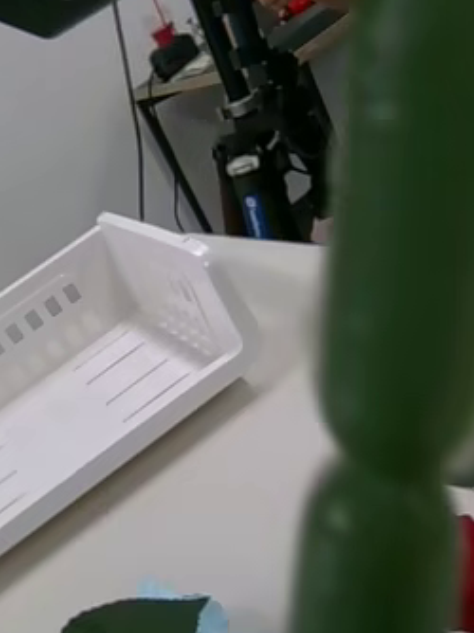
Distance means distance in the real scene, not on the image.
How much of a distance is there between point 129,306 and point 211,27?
375 millimetres

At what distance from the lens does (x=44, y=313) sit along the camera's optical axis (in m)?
0.781

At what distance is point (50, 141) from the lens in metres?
2.273

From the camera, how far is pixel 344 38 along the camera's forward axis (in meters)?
1.834

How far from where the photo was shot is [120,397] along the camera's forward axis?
0.697 m

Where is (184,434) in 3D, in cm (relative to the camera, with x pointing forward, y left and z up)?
(61.3, 4.4, -9.9)

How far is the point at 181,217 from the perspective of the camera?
99.79 inches

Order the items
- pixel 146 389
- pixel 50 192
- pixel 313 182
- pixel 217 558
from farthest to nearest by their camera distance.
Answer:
pixel 50 192
pixel 313 182
pixel 146 389
pixel 217 558

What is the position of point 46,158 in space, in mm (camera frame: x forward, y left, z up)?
(2274, 587, 485)

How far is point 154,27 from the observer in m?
2.429

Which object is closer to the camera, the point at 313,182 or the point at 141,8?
the point at 313,182

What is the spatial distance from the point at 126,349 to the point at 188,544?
306 millimetres

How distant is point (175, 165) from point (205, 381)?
1936 millimetres

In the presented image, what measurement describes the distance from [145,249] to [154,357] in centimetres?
10.7

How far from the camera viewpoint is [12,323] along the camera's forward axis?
768 millimetres

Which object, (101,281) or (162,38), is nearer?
(101,281)

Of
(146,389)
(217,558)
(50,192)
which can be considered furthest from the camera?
(50,192)

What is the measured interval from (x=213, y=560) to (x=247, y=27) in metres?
0.633

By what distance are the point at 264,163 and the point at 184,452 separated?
53.0 cm

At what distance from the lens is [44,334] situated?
785 mm

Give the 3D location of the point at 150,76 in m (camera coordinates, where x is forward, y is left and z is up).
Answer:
(2.343, 0.272, 0.741)

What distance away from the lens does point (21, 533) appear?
0.550 meters
